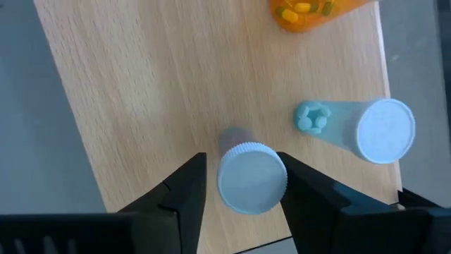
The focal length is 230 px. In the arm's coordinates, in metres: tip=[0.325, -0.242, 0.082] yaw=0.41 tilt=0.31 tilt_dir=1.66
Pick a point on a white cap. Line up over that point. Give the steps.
White cap: at (252, 179)
Where the gripper would land: (246, 165)
Offset right in the picture: about -0.003 m
Offset up in the picture: about 0.003 m
Picture right, in the arm's axes = (cos(yaw), sin(yaw)) = (cos(0.41), sin(0.41)) = (0.917, 0.399)
Picture up, in the arm's axes = (-sin(yaw), cos(yaw)) = (-0.399, 0.917)
Move = offset right * picture right + offset up * picture up = -0.003 * (0.917, 0.399) + 0.003 * (-0.399, 0.917) = (-0.004, 0.002) m
Goal = tip + move = (0.325, -0.242) + (-0.004, 0.002) = (0.321, -0.240) m
Length of the move = sqrt((-0.004)^2 + 0.002^2) = 0.004 m
Lined up before moving (within 0.02 m)? 0.004 < 0.02, so yes
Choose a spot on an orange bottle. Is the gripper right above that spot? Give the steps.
Orange bottle: at (299, 14)
Where the gripper would land: (246, 165)
Offset right in the picture: about 0.033 m
Offset up in the picture: about 0.079 m
Picture right, in the arm's axes = (cos(yaw), sin(yaw)) = (cos(0.41), sin(0.41)) = (0.917, 0.399)
Picture up, in the arm's axes = (-sin(yaw), cos(yaw)) = (-0.399, 0.917)
Move = offset right * picture right + offset up * picture up = 0.033 * (0.917, 0.399) + 0.079 * (-0.399, 0.917) = (-0.001, 0.086) m
Goal = tip + move = (0.325, -0.242) + (-0.001, 0.086) = (0.324, -0.156) m
Length of the move = sqrt((-0.001)^2 + 0.086^2) = 0.086 m
Lined up (within 0.02 m)? 0.086 >= 0.02, so no
